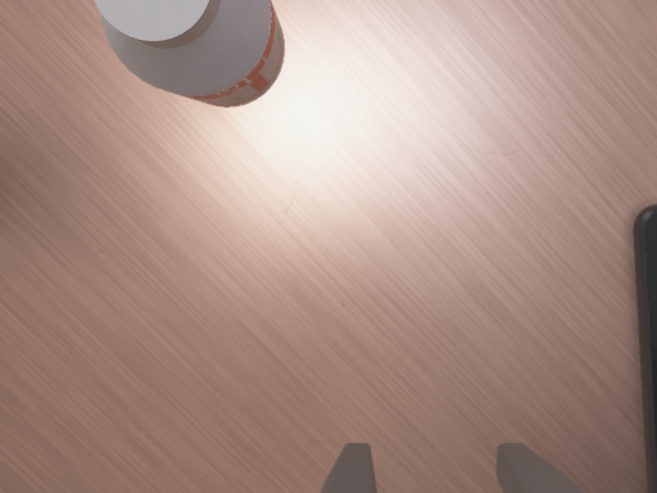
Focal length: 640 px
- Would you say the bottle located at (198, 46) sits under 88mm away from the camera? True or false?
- false
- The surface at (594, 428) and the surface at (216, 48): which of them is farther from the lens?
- The surface at (594, 428), I'd say.
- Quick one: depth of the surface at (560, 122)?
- 280mm or so.
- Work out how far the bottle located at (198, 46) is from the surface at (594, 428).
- Looks like 248mm.
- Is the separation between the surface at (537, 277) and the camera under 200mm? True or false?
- false
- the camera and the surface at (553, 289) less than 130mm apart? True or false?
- false
